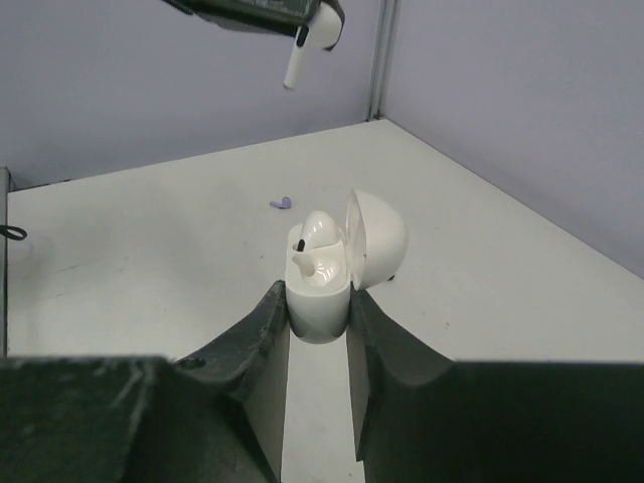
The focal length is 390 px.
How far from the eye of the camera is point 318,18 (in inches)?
5.59

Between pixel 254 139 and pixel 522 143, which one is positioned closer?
pixel 522 143

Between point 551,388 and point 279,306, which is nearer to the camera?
point 551,388

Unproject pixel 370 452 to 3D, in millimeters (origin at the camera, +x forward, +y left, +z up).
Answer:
(82, -10, -44)

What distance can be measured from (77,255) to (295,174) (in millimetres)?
337

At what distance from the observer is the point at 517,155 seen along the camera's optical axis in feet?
2.110

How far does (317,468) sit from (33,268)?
39.7 cm

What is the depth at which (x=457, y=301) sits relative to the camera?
0.460m

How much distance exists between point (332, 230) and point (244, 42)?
68.0 centimetres

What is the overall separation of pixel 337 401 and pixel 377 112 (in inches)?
28.71

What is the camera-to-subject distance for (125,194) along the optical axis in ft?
1.903

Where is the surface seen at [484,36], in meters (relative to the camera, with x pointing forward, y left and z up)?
(0.632, -0.263, 0.338)

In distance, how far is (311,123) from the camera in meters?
0.869

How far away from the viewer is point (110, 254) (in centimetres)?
48.2

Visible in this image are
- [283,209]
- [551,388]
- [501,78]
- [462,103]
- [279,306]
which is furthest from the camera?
[462,103]

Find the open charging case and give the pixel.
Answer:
(320, 307)

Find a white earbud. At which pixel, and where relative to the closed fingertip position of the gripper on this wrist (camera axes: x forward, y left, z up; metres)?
(312, 42), offset (-0.003, 0.003, 0.093)

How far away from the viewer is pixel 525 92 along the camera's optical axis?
59.9cm

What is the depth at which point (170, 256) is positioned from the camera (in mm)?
486
